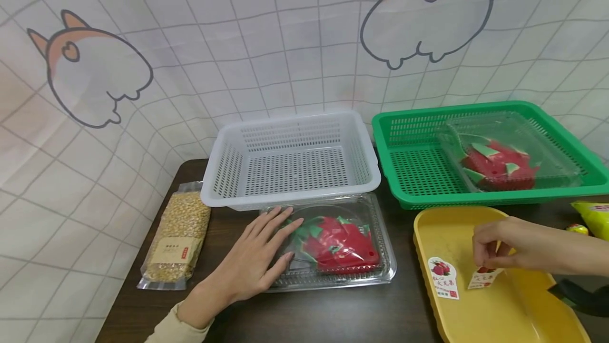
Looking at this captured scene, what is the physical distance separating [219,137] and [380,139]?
369 mm

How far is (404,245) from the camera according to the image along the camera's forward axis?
0.447 meters

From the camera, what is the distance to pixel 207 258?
1.619 feet

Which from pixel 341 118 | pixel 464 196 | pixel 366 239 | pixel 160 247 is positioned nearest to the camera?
pixel 366 239

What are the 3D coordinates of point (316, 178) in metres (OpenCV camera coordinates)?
(0.028, 0.019, 0.579)

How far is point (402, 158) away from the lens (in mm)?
584

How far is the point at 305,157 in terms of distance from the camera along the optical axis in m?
0.632

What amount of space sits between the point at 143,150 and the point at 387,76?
546mm

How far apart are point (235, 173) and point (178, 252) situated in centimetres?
22.3

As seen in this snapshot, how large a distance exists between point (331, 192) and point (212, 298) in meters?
0.259

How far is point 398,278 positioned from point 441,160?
32.4 centimetres

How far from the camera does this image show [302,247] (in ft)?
1.332

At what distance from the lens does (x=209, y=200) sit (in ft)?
1.487

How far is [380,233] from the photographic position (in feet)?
1.250

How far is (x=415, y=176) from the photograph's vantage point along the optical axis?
54.5cm

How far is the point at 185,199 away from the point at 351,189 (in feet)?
1.235

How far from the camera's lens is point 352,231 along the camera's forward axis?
38.3 centimetres

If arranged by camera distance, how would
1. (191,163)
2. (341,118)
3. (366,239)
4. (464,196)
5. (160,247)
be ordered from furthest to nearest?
(191,163) > (341,118) > (160,247) > (464,196) > (366,239)

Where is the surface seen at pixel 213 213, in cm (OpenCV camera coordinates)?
(-21.4, 10.9, 55.3)

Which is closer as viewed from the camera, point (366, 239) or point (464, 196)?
point (366, 239)

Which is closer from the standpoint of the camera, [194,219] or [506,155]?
[506,155]

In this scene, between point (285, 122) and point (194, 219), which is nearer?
point (194, 219)

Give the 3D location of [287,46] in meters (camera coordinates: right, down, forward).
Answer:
(-0.034, -0.262, 0.447)
